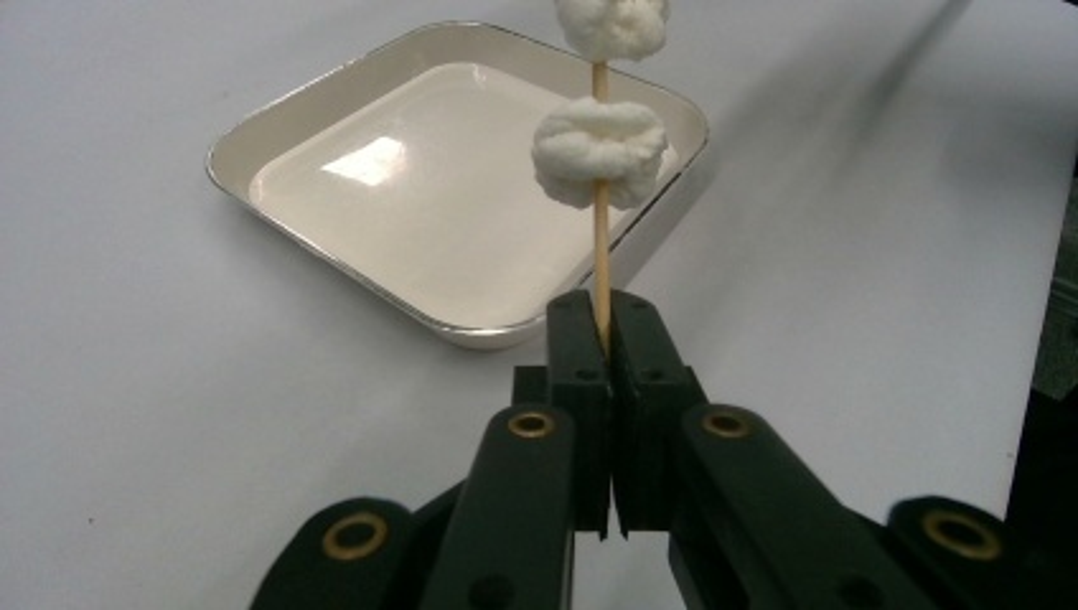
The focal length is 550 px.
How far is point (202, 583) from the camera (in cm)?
12.7
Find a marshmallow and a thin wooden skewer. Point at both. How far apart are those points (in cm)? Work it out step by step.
Marshmallow: at (601, 141), depth ≈ 9.7 cm
Thin wooden skewer: at (601, 311), depth ≈ 9.5 cm
Gap across the image ≈ 3.0 cm
Depth gap = 9.7 - 9.5 = 0.2 cm
Straight-line distance = √(gap across the image² + depth gap²) = √(3.0² + 0.2²) = 3.0 cm
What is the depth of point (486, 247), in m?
0.195
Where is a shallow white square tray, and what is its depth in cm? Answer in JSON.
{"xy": [380, 161], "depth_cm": 22.4}
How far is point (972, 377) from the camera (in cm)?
16.8
